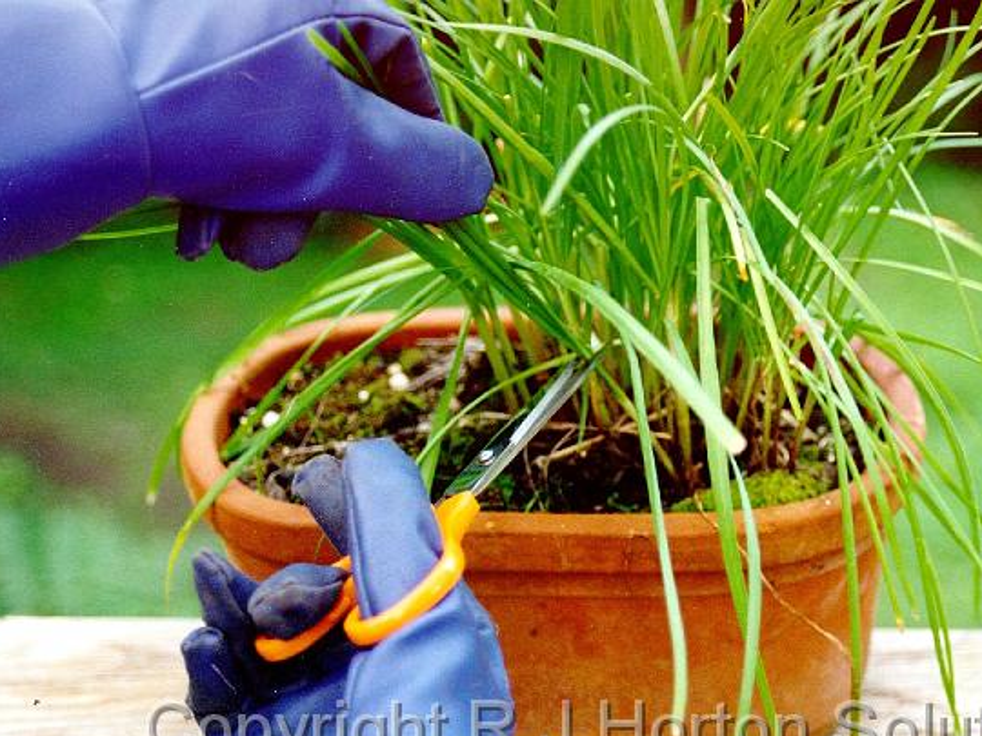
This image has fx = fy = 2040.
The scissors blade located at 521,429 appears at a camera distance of 76.6 centimeters.
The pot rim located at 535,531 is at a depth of 79.0 centimeters.
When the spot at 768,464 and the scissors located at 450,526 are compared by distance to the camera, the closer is the scissors located at 450,526.
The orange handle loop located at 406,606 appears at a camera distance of 66.4 centimeters.
